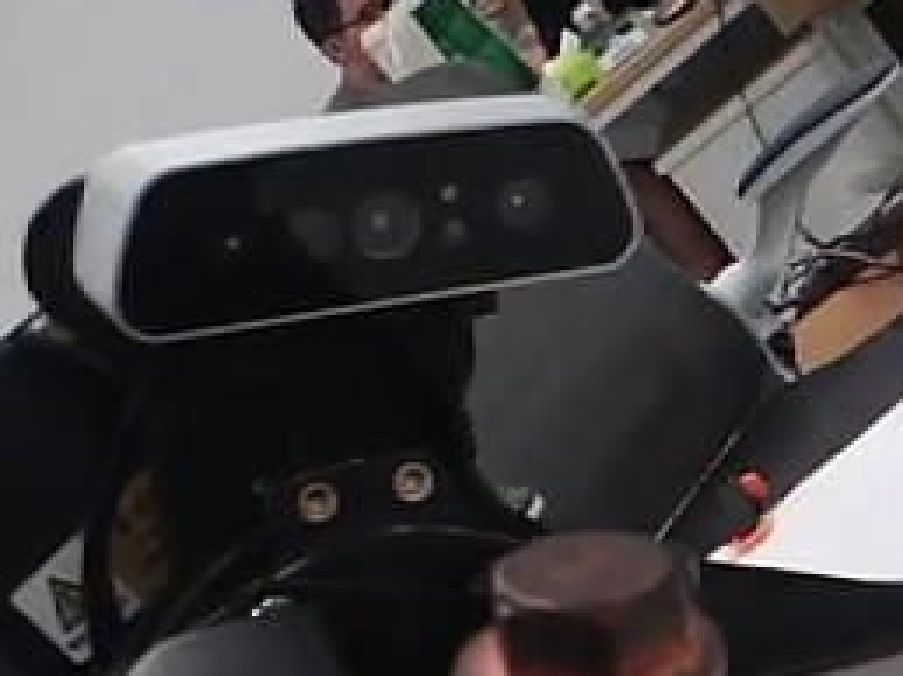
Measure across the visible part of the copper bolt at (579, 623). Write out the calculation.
Actual span: about 1.5 cm
Edge pixels: (495, 623), (705, 623)
Span in pixels = 705 - 495 = 210 px
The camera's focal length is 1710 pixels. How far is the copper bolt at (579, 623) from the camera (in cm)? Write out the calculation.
Distance = focal length * actual span / span in pixels = 1710 * 1.5 / 210 = 12.2 cm
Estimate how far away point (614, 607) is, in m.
0.115
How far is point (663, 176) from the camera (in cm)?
224.2
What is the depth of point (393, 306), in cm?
21.4
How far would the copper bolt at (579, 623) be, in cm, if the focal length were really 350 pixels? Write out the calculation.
Distance = focal length * actual span / span in pixels = 350 * 1.5 / 210 = 2.5 cm
